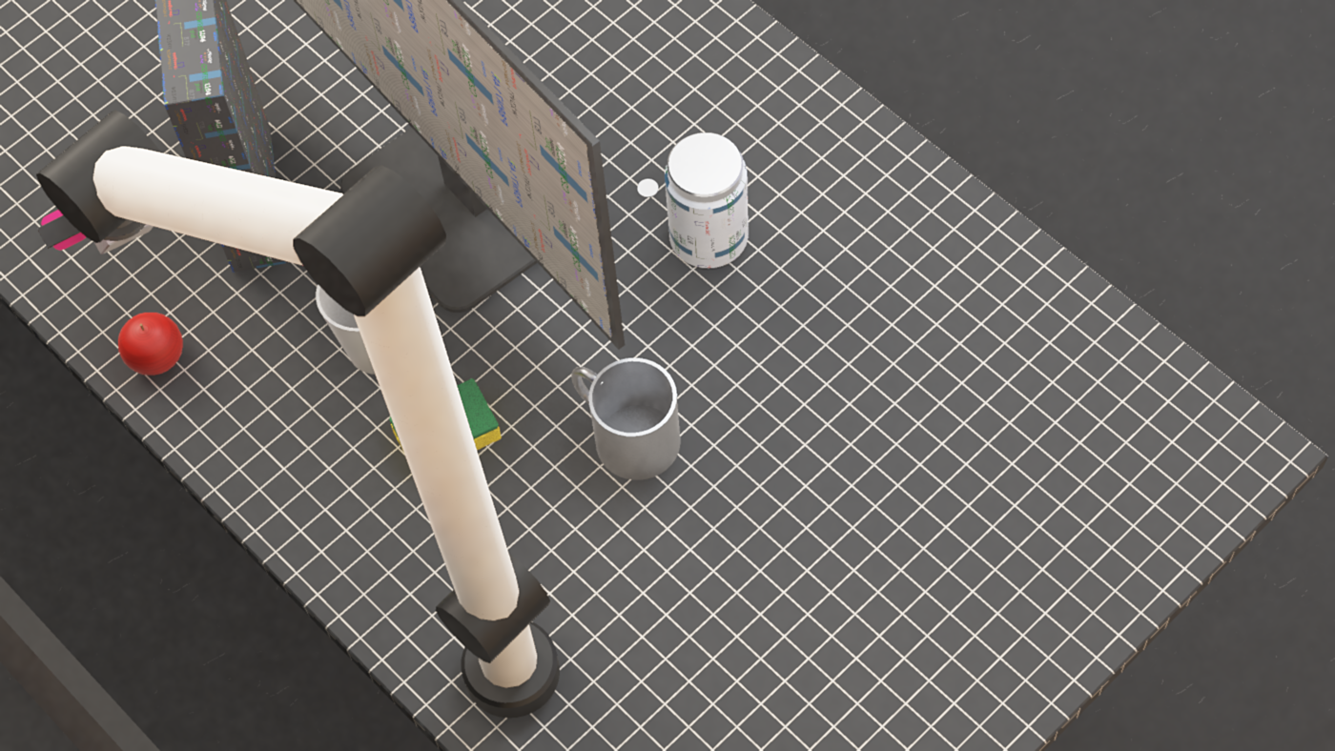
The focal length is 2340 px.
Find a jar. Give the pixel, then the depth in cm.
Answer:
(707, 200), 231.8 cm

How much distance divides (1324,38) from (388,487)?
177.0 cm

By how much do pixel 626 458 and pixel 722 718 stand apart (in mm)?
270

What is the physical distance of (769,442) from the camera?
233.6 centimetres

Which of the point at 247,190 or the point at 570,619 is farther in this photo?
the point at 570,619

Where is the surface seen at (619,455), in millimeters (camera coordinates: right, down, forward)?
(-47, 78, 2280)

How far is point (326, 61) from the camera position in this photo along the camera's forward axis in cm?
257.9

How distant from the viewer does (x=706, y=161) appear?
2.33m

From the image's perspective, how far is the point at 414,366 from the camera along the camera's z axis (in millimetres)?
1660

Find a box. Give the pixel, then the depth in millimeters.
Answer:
(214, 97), 2188 millimeters

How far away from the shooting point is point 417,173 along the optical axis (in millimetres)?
2493

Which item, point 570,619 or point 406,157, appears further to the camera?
point 406,157

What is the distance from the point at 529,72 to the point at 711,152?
37.0 centimetres

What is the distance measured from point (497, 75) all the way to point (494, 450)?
44.2 centimetres

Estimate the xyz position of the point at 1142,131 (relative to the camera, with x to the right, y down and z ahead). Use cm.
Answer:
(68.5, -35.1, 337.4)

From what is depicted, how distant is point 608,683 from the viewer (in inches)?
87.56

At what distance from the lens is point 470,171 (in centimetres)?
232.8

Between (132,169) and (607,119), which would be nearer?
(132,169)

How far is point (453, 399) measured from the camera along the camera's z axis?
1.74m
